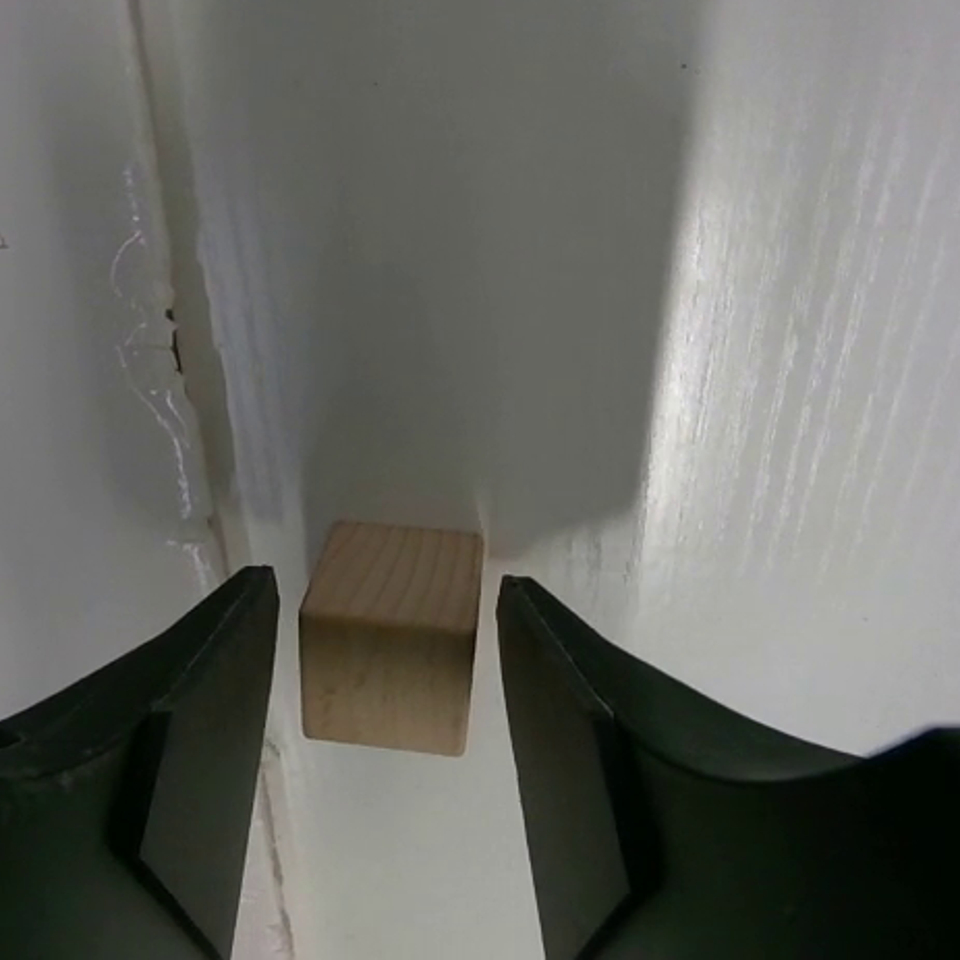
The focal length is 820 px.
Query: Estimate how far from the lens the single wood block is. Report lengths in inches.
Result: 5.2
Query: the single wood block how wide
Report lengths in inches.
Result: 1.1
